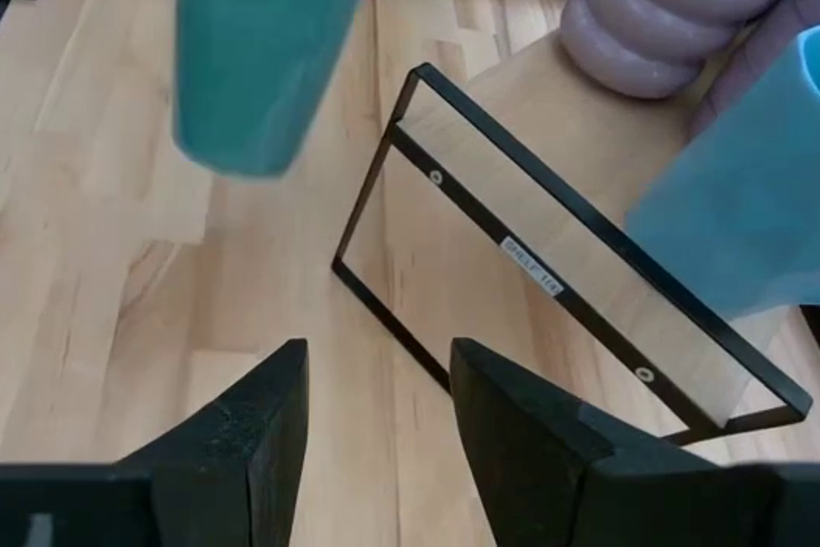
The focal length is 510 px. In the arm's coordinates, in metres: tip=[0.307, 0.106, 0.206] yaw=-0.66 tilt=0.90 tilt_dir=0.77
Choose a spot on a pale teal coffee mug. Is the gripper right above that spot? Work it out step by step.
Pale teal coffee mug: at (733, 221)
Spot straight below the gripper: (289, 487)
Offset right in the picture: about 0.149 m
Offset up in the picture: about 0.075 m
Picture right, in the arm's axes = (cos(yaw), sin(yaw)) = (cos(-0.66), sin(-0.66)) = (0.790, -0.613)
Picture up, in the arm's axes = (-sin(yaw), cos(yaw)) = (0.613, 0.790)
Move = offset right * picture right + offset up * picture up = 0.149 * (0.790, -0.613) + 0.075 * (0.613, 0.790) = (0.164, -0.032) m
Goal = tip + move = (0.307, 0.106) + (0.164, -0.032) = (0.471, 0.074) m
Distance to move = sqrt(0.164^2 + (-0.032)^2) = 0.167 m
Lined up (within 0.02 m)? 0.167 >= 0.02, so no
